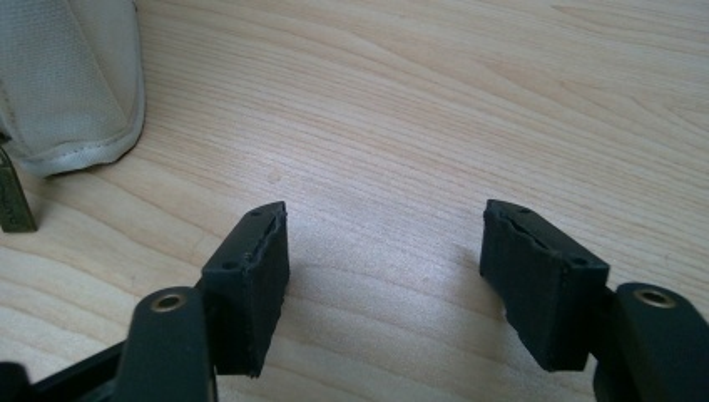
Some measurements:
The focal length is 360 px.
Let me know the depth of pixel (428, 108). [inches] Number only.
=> 5.6
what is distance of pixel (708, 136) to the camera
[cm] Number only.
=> 13.4
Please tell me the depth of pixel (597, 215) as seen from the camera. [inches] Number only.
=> 4.6
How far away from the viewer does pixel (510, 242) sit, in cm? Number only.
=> 7.8
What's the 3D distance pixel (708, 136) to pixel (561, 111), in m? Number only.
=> 0.052
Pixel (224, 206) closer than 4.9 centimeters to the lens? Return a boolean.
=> false
